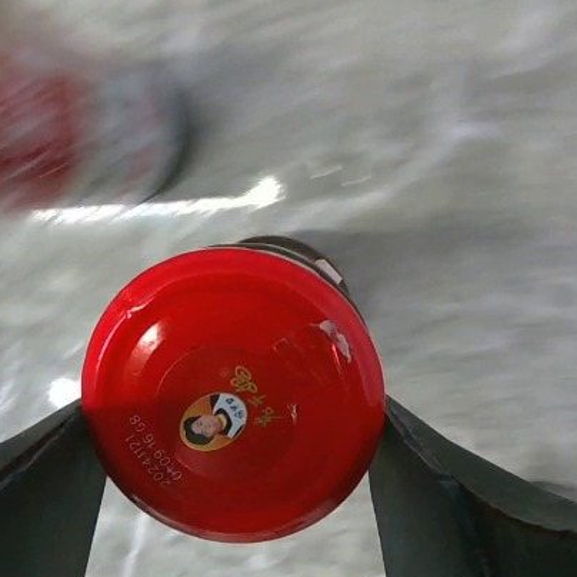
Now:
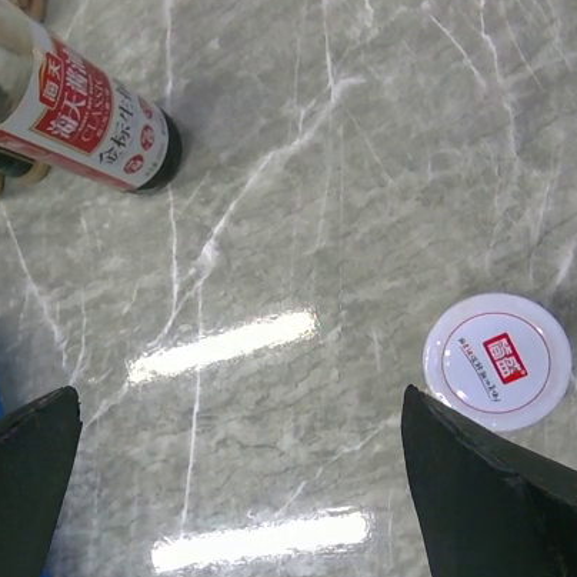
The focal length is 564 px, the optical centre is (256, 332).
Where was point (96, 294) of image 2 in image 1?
[32, 318]
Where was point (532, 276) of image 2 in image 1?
out of view
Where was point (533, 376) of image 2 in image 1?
out of view
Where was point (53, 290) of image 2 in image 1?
out of view
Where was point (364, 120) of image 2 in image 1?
[475, 198]
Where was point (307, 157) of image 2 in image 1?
[375, 226]
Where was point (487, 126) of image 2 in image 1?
out of view
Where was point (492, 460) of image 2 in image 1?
on the gripper
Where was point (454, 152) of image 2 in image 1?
out of view
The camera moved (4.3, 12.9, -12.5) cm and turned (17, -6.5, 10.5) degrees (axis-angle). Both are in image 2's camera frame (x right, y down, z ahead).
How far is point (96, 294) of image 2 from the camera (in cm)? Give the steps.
Same point in image 1: (32, 318)
Lens distortion: small
Without the rotation = (32, 318) rotated by (-17, 6.5, -10.5) degrees = (111, 522)
Parallax in y = 522 - 294 = 228 px
Pixels from centre = 522 - 332 = 190 px
Depth = (focal length · move down - pixels from centre · move ahead) / parallax = (564 · 12.9 - 190 · (-12.5)) / 228 = (7275.6 - (-2375)) / 228 = 9650.6 / 228 = 42.3 cm
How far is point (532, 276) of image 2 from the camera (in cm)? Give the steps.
Same point in image 1: out of view, so can't triangulate
Estimated depth ≈ 32.6 cm
